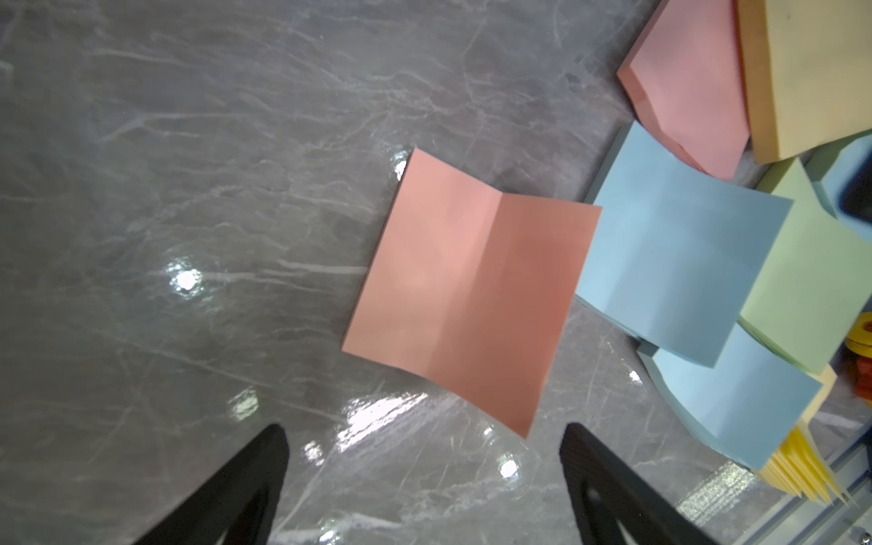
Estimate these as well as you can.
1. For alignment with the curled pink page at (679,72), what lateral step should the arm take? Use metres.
Something like 0.115 m to the right.
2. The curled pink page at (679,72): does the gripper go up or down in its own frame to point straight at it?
Shift up.
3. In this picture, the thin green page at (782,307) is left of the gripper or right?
Right, I think.
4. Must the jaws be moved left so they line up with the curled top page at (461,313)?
no
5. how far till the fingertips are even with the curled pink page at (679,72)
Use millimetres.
Around 98 mm to go.
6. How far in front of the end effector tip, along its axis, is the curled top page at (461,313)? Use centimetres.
Around 4.0 cm forward.
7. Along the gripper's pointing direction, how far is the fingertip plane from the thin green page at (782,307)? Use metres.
0.073 m forward.
